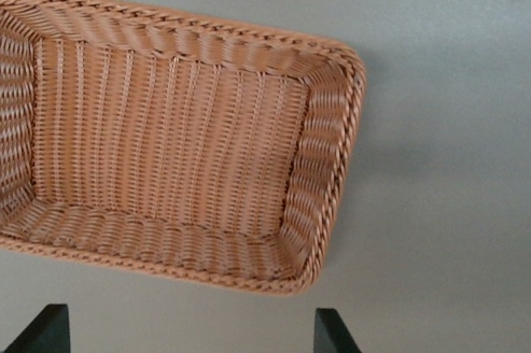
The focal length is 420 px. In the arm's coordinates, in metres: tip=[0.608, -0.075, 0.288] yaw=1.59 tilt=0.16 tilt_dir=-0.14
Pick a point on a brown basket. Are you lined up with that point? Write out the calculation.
Brown basket: at (323, 147)
Spot straight below the gripper: (215, 167)
Gap right in the picture: about 0.105 m
Gap up in the picture: about 0.025 m
Picture right, in the arm's axes = (cos(yaw), sin(yaw)) = (cos(1.59), sin(1.59)) = (-0.019, 1.000)
Picture up, in the arm's axes = (-sin(yaw), cos(yaw)) = (-1.000, -0.019)
Move = gap right * picture right + gap up * picture up = 0.105 * (-0.019, 1.000) + 0.025 * (-1.000, -0.019) = (-0.027, 0.105) m
Goal = tip + move = (0.608, -0.075) + (-0.027, 0.105) = (0.581, 0.030) m
Length of the move = sqrt((-0.027)^2 + 0.105^2) = 0.108 m
Lined up (within 0.02 m)? 0.108 >= 0.02, so no
